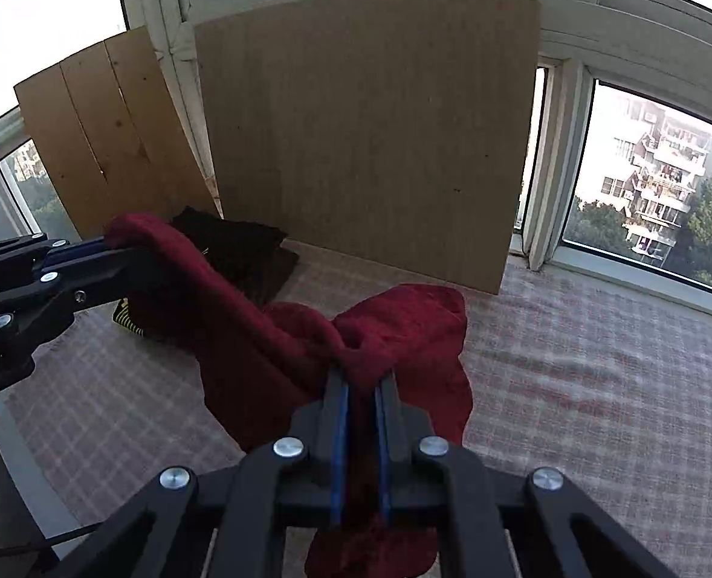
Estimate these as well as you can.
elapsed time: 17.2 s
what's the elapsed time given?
17.2 s
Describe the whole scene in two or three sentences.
A gripper in the foreground pinches a dark red cloth, with another black gripper arm at the left also holding it. Behind it is a surface covered with checked fabric, with a dark pile of cloth on it and brown boards leaning against white-framed windows. An apartment building and trees show through the window on the right.
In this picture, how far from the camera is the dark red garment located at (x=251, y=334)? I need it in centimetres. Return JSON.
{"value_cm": 11.5}
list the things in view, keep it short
red cloth, black grippers, dark cloth pile, checked covering, brown boards, windows, building, trees
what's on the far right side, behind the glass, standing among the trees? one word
Building
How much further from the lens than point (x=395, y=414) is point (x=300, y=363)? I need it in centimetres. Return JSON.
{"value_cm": 2.6}
